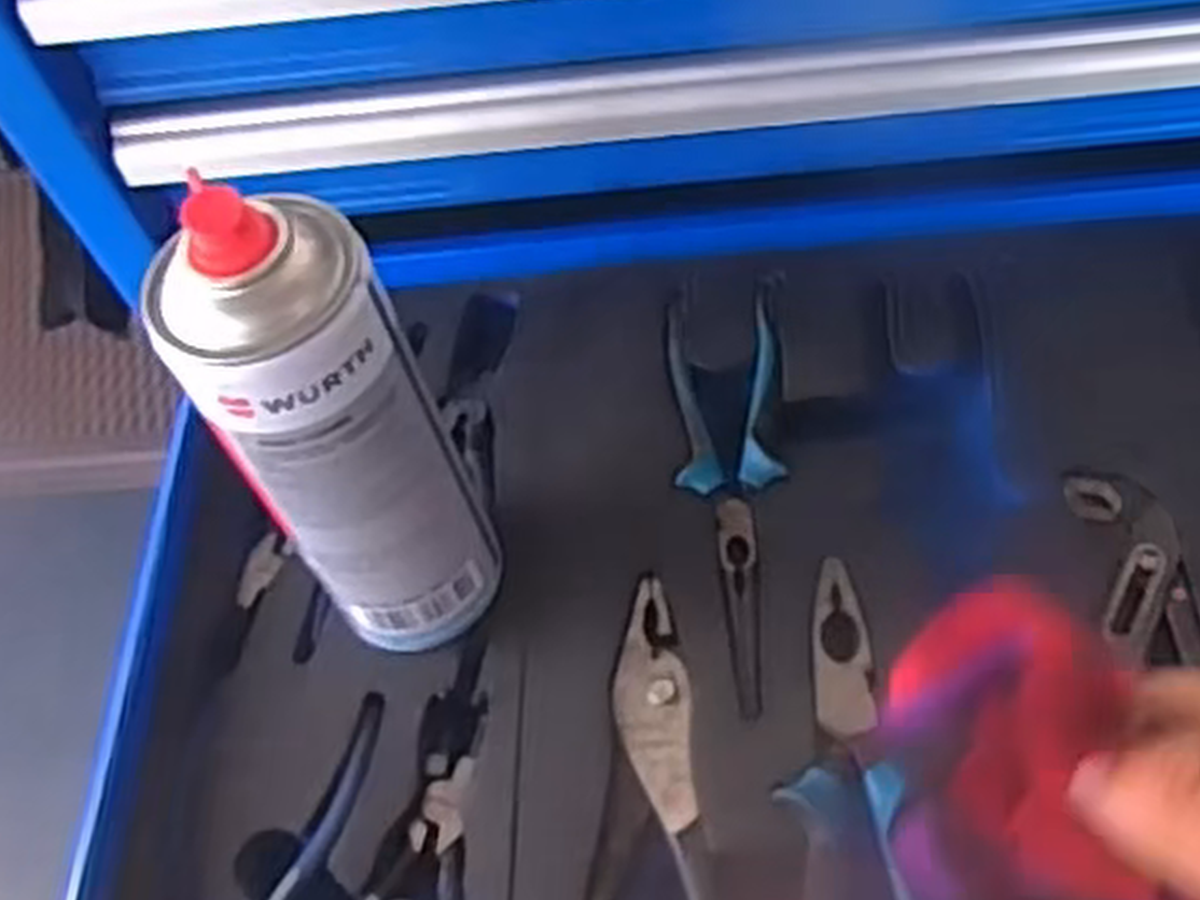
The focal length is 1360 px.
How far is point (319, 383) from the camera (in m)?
0.429
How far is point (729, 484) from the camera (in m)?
0.551
